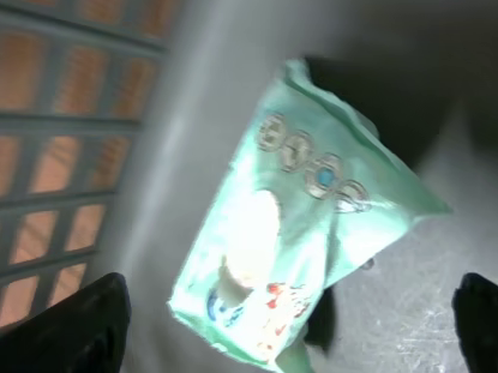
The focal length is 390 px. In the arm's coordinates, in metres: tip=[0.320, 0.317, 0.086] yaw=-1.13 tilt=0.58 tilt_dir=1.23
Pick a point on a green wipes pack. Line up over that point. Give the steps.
Green wipes pack: at (322, 199)
Going straight down, the gripper lands at: (317, 268)
Gap right in the image: about 0.001 m
Gap up in the image: about 0.021 m
Image right, in the arm's axes = (cos(yaw), sin(yaw)) = (cos(-1.13), sin(-1.13)) = (0.427, -0.904)
Image up, in the arm's axes = (-sin(yaw), cos(yaw)) = (0.904, 0.427)
Move = gap right * image right + gap up * image up = 0.001 * (0.427, -0.904) + 0.021 * (0.904, 0.427) = (0.019, 0.008) m
New position = tip + move = (0.320, 0.317) + (0.019, 0.008) = (0.339, 0.325) m
Length of the move = sqrt(0.019^2 + 0.008^2) = 0.021 m
Already lined up (within 0.02 m)? 0.021 >= 0.02, so no
